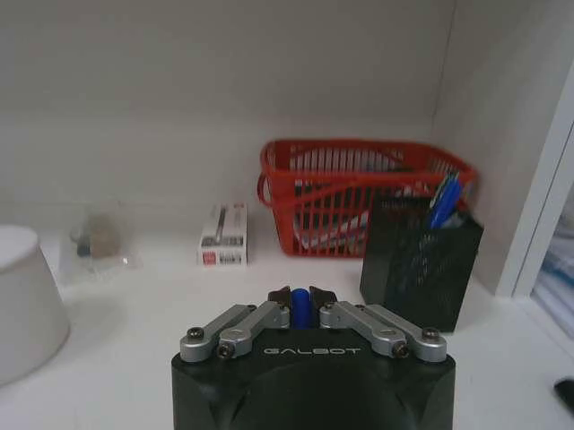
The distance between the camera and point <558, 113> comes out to 292 mm.
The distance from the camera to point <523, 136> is 330 mm.
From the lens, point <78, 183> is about 567 mm away.
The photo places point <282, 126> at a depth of 532 mm.
